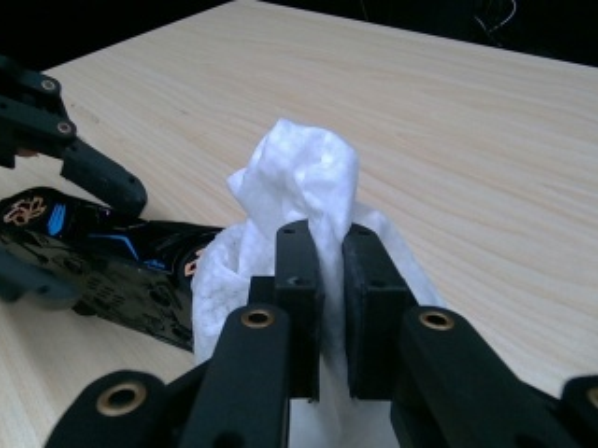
[INFO] Euclidean distance the spot at pixel (260, 292) to the crumpled white wet wipe seen at (298, 200) (mm): 33
[INFO] the spot at pixel (172, 30) minus the crumpled white wet wipe seen at (298, 200) depth (mm): 405
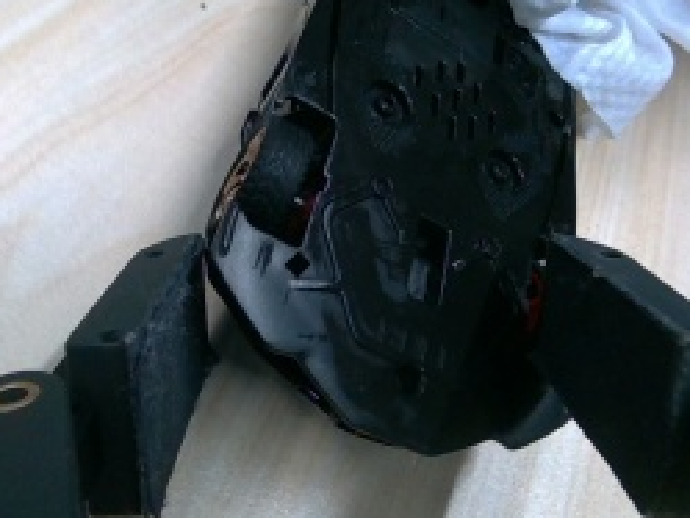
[INFO] Euclidean distance the spot at pixel (272, 511) to the black toy car seen at (414, 184) (mm): 60
[INFO] the spot at pixel (572, 477) minus the spot at pixel (264, 292) depth (mm): 39
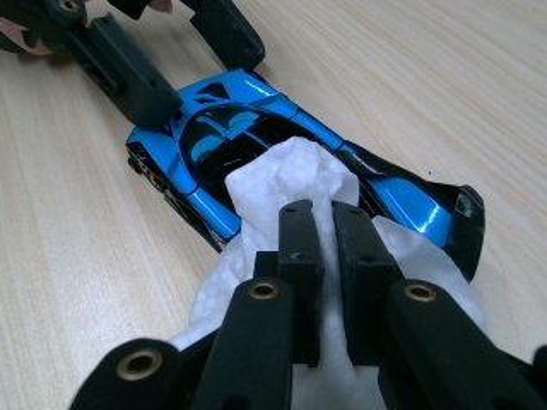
[INFO] Euclidean distance the spot at pixel (351, 320) to the crumpled white wipe seen at (288, 180) (mm): 36
